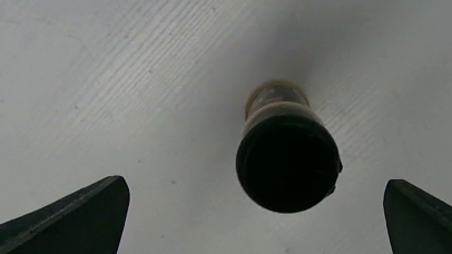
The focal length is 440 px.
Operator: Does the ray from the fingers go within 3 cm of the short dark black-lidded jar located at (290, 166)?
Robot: yes
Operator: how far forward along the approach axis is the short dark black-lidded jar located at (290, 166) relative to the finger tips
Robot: 1.6 cm
